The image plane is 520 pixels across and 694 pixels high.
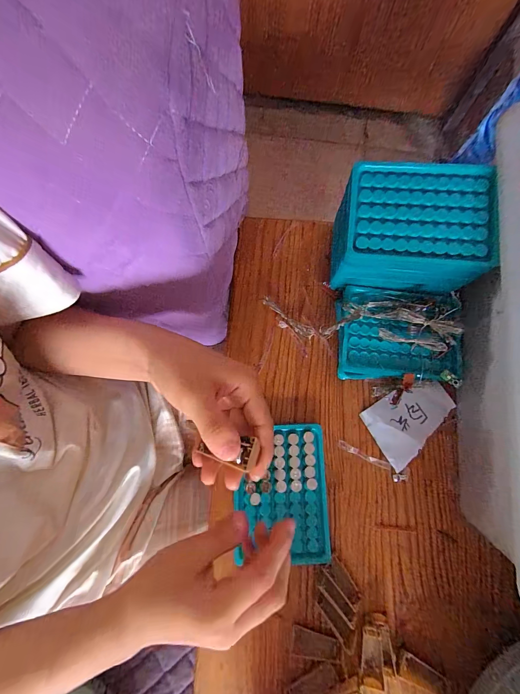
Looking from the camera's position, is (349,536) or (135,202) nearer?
(135,202)

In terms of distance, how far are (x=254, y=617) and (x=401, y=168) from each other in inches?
14.64

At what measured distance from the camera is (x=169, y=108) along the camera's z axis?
14.0 centimetres

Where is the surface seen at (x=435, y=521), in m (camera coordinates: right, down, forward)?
(0.183, 0.182, 0.305)

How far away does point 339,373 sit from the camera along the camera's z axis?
32.5 centimetres

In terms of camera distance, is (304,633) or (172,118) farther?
(304,633)

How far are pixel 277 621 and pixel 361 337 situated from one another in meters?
0.30

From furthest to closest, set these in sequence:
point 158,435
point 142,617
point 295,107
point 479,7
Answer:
point 295,107, point 479,7, point 158,435, point 142,617

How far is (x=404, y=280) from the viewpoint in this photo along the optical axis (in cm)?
30.2

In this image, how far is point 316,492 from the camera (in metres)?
0.30

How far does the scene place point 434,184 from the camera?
0.874 feet

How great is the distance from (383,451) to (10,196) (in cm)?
38.0

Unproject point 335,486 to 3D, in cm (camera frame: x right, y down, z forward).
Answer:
(8.1, 15.0, 31.4)

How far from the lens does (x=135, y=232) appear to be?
0.630ft

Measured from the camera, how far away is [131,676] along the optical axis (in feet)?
1.18

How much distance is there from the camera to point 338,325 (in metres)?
0.32

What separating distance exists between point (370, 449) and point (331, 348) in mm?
118

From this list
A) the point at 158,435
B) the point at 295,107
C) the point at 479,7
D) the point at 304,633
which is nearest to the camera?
the point at 304,633

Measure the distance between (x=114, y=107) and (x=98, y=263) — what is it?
126 mm

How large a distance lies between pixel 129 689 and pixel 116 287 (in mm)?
480

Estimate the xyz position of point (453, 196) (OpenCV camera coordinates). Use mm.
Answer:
(174, -136, 263)

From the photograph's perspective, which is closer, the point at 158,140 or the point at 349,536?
the point at 158,140

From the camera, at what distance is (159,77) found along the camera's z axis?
13.3 cm
